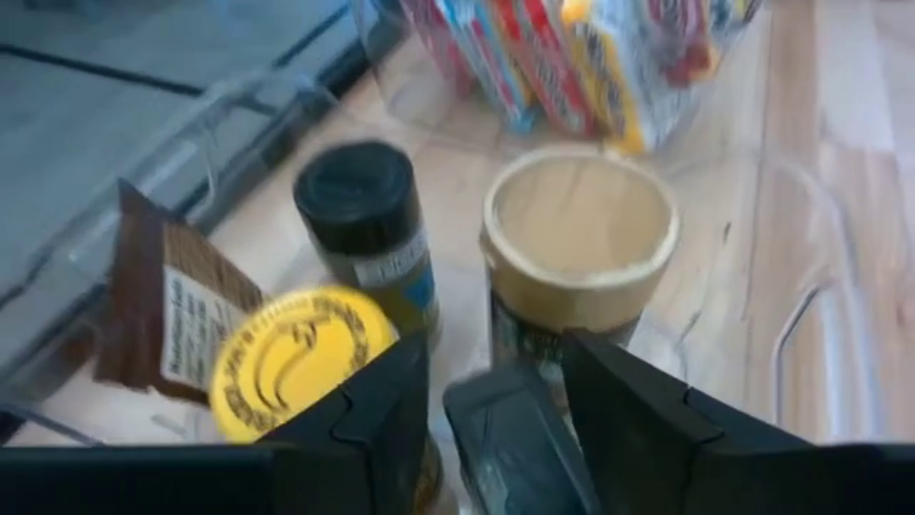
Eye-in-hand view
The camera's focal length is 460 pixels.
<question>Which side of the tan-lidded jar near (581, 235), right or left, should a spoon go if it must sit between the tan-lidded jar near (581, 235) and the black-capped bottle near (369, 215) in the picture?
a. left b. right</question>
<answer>a.</answer>
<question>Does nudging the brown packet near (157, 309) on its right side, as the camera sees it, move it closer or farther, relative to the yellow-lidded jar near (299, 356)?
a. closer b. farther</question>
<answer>b.</answer>
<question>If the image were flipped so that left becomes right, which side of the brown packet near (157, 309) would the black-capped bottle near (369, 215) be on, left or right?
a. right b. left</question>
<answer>b.</answer>
